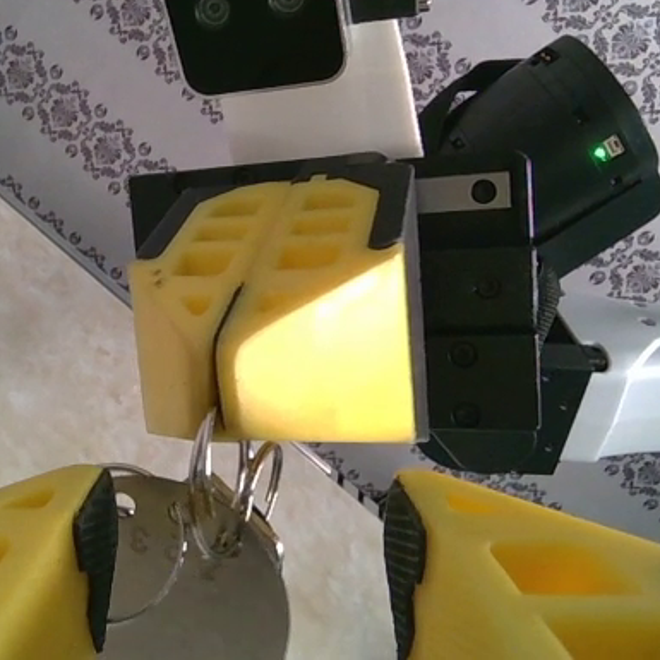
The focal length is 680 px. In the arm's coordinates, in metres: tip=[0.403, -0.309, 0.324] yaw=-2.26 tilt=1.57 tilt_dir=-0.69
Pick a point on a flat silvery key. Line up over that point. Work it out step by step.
Flat silvery key: pixel (156, 544)
Spot straight below the gripper: below the image
Offset right in the image ≈ 0.001 m
Offset up in the image ≈ 0.011 m
Image right, in the arm's axes = (cos(yaw), sin(yaw)) = (cos(-2.26), sin(-2.26)) = (-0.636, -0.772)
Image up, in the arm's axes = (-sin(yaw), cos(yaw)) = (0.772, -0.636)
Move = offset right * image right + offset up * image up = 0.001 * (-0.636, -0.772) + 0.011 * (0.772, -0.636) = (0.008, -0.008) m
Goal = tip + move = (0.403, -0.309) + (0.008, -0.008) = (0.411, -0.317) m
Distance to move = sqrt(0.008^2 + (-0.008)^2) = 0.011 m
Already lined up (within 0.02 m)? 0.011 < 0.02, so yes
